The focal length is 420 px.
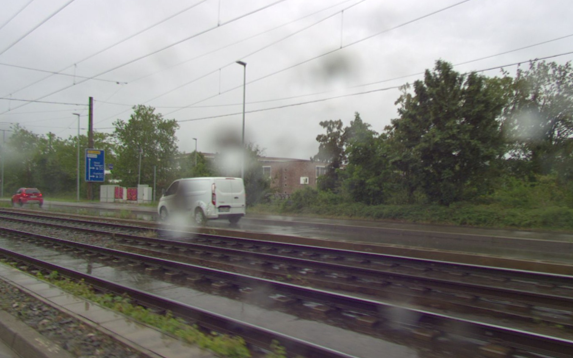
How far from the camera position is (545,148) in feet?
109

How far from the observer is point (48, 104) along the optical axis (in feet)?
145

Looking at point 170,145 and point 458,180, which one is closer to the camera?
point 458,180

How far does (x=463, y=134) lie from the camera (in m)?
15.8

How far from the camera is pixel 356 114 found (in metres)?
20.1

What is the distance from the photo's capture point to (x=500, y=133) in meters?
16.3

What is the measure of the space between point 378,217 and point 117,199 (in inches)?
1178

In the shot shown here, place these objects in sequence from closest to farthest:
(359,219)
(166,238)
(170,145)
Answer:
(166,238)
(359,219)
(170,145)

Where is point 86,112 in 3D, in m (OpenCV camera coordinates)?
(-21.43, -6.87, 46.20)

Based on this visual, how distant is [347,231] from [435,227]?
11.5 feet

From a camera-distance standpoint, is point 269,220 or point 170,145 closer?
point 269,220

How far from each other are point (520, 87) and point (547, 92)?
3.02 metres

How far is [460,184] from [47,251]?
14423 millimetres

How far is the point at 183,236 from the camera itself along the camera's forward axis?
13.3 m

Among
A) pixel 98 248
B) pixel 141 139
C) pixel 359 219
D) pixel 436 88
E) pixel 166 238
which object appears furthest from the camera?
pixel 141 139

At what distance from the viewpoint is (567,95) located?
34.9 meters

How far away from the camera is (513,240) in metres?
12.0

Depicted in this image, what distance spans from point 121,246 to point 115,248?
1.00ft

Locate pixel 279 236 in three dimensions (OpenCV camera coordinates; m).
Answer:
(-0.19, 1.55, 11.79)

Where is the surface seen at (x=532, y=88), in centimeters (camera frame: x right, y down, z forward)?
(2383, -849, 4007)

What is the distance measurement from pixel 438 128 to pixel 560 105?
23.7m

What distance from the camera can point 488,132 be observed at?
17624mm

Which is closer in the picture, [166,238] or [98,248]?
[98,248]
